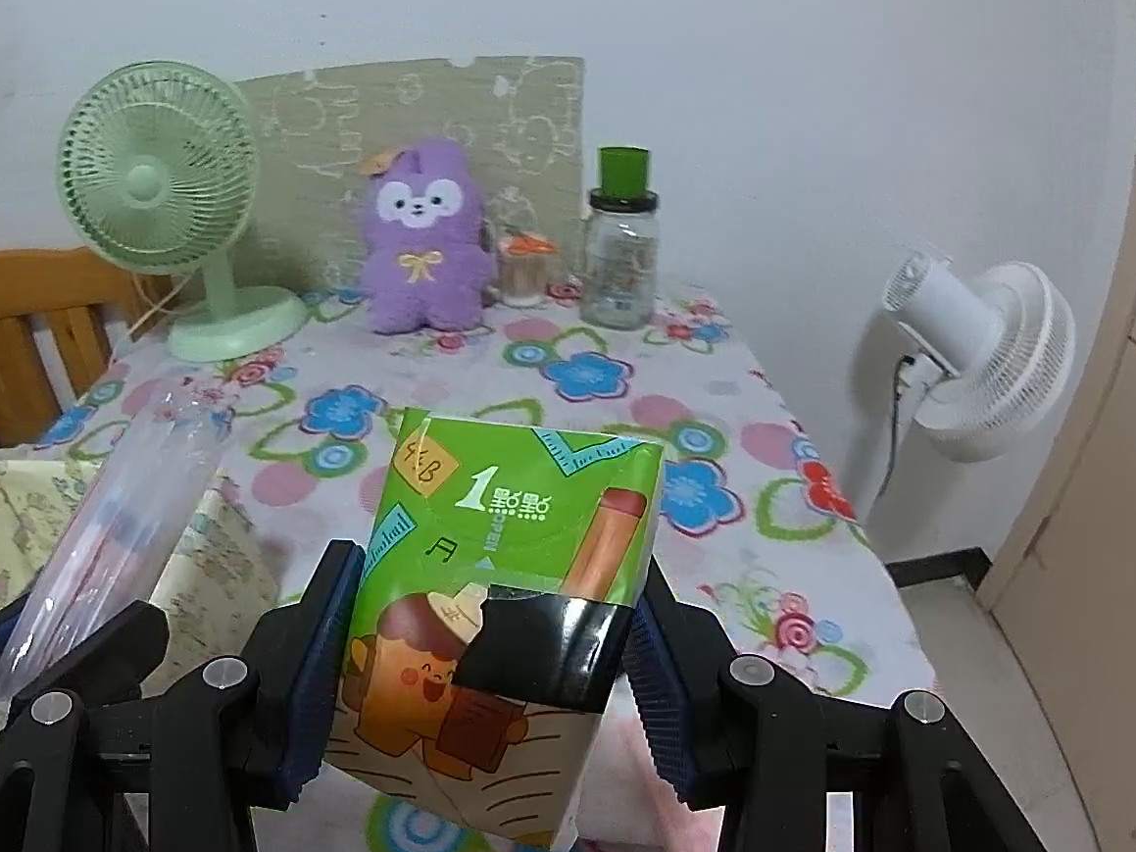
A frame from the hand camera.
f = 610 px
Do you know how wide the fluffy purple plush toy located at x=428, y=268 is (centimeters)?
About 12.6 centimeters across.
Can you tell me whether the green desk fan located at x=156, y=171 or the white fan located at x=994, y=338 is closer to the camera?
The green desk fan is nearer.
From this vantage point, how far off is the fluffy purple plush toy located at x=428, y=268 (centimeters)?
Roughly 60.8 centimeters.
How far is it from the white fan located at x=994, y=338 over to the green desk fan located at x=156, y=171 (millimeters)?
946 millimeters
